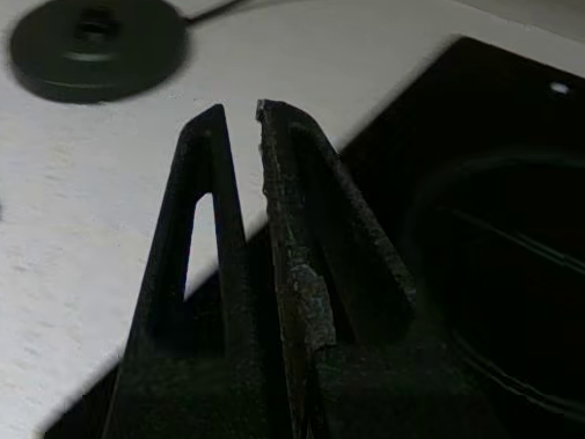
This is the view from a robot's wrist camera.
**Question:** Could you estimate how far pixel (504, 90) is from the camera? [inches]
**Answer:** About 20.9 in

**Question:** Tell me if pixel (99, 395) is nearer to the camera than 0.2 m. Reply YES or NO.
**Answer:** NO

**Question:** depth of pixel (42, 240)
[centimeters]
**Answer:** About 41.8 cm

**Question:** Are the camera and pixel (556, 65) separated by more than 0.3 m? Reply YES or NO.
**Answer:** YES

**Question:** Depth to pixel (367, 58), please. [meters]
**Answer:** About 0.554 m

